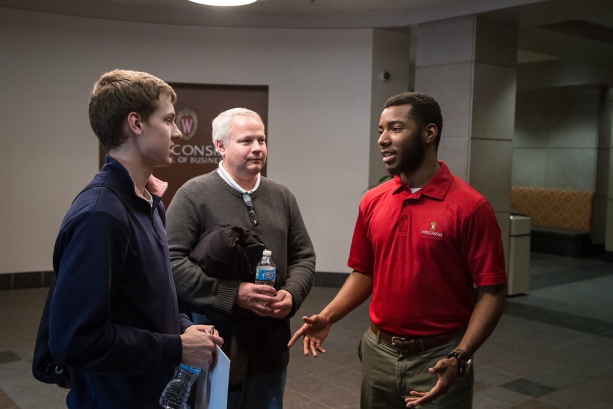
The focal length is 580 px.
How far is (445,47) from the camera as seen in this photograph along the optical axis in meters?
6.67

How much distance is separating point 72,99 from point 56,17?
967 millimetres

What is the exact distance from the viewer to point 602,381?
450cm

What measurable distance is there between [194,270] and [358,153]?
17.5 feet

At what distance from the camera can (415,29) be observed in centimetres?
754

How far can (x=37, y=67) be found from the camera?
22.5ft

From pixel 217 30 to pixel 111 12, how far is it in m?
1.29

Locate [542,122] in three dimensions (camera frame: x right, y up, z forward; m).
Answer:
(4.77, 1.67, 11.81)

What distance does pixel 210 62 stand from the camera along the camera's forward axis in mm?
7437

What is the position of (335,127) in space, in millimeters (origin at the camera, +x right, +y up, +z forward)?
(379, 993, 7512)

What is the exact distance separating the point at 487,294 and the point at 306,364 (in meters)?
2.90

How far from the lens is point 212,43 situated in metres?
7.41

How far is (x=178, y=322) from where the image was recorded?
180 cm

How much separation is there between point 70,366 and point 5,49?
6.31m

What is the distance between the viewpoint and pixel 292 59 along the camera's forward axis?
7.50 m

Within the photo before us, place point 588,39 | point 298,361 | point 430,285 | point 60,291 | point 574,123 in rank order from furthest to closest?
point 574,123, point 588,39, point 298,361, point 430,285, point 60,291

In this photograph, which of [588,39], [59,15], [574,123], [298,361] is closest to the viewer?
[298,361]

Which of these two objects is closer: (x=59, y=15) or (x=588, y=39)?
(x=59, y=15)

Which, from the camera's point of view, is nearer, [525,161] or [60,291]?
[60,291]

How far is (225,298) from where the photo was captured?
230 centimetres

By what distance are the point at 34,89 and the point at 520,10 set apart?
557 cm

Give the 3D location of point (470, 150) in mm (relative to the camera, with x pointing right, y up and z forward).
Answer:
(1828, 600, 6504)

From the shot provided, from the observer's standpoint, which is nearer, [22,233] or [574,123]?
[22,233]
